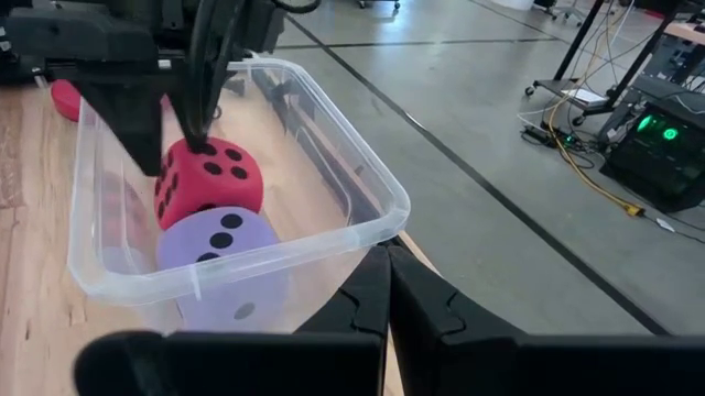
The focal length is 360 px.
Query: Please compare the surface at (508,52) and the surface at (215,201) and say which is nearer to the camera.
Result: surface at (215,201)
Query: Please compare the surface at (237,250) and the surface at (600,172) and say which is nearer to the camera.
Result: surface at (237,250)
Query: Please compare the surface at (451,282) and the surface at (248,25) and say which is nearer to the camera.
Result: surface at (248,25)
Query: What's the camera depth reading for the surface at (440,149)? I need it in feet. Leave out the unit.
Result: 7.3
